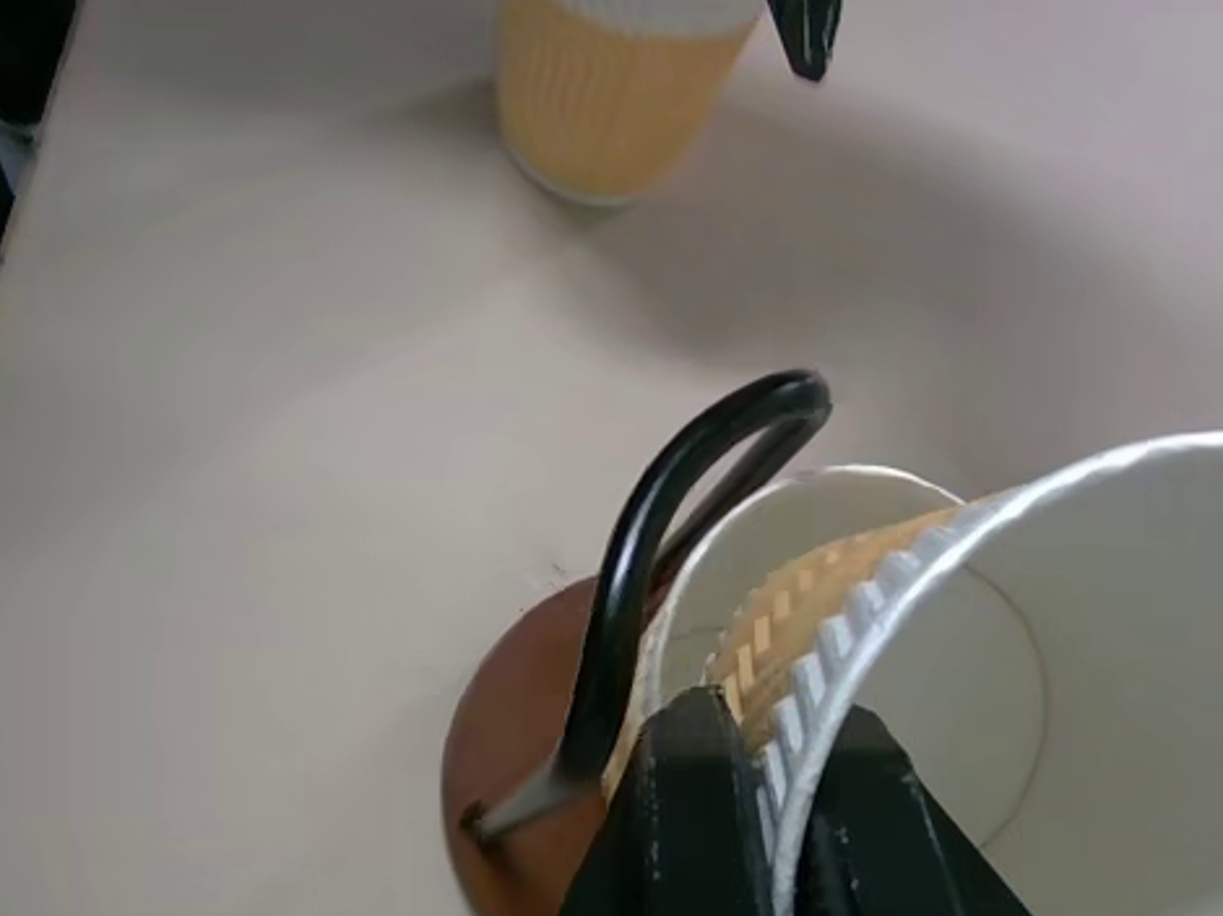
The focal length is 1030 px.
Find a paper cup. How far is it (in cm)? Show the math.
Position in the image: (610, 71)
Endpoints: (498, 96), (714, 96)
Apparent size = 714 - 498 = 216 px
Actual size ≈ 5.4 cm
Depth = focal length · actual size / apparent size = 1030 · 5.4 / 216 = 25.8 cm
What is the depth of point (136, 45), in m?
0.27
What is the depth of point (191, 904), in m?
0.21
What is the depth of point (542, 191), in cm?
28.7
